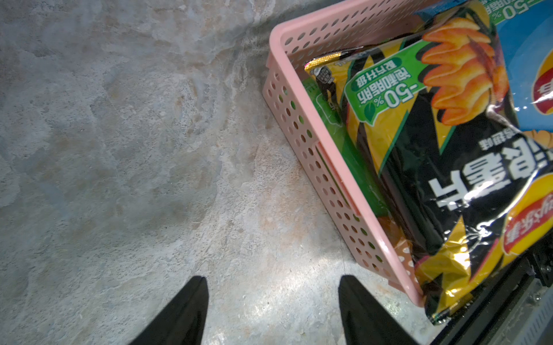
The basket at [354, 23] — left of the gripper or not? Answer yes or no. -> No.
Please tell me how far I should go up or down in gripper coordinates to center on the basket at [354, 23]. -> Go 13.2 cm up.
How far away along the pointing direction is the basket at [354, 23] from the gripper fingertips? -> Around 20.0 cm to go.
